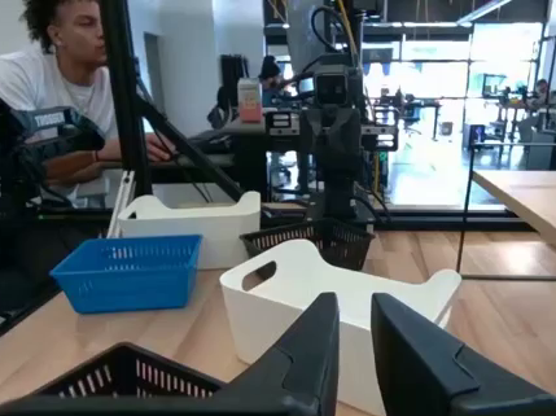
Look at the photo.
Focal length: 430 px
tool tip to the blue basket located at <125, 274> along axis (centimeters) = 32
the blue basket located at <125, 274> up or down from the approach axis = down
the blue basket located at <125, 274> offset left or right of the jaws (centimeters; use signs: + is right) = -23
